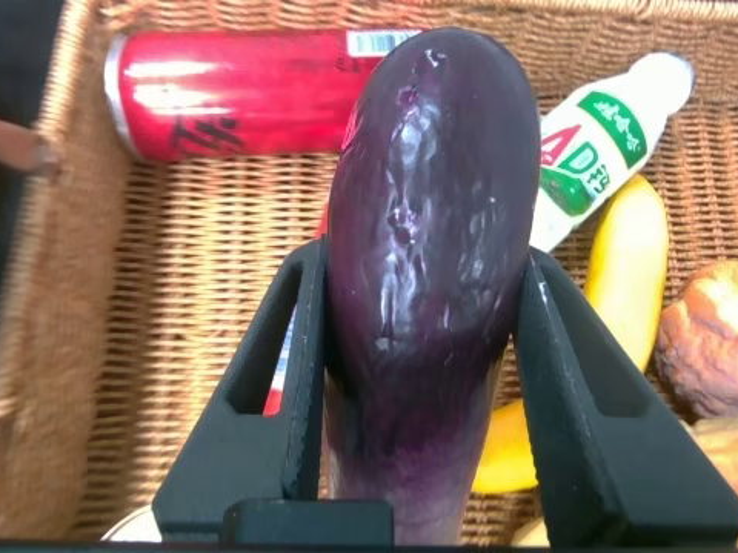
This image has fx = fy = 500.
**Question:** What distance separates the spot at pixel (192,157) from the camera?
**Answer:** ~0.245 meters

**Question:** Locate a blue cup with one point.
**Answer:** Blue cup not found

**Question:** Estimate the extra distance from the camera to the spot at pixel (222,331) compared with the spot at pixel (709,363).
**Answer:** ~0.050 meters

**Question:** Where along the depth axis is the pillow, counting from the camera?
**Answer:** Not found

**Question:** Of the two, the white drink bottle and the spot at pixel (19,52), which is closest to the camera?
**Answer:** The white drink bottle

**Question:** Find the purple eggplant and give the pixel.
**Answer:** (428,231)

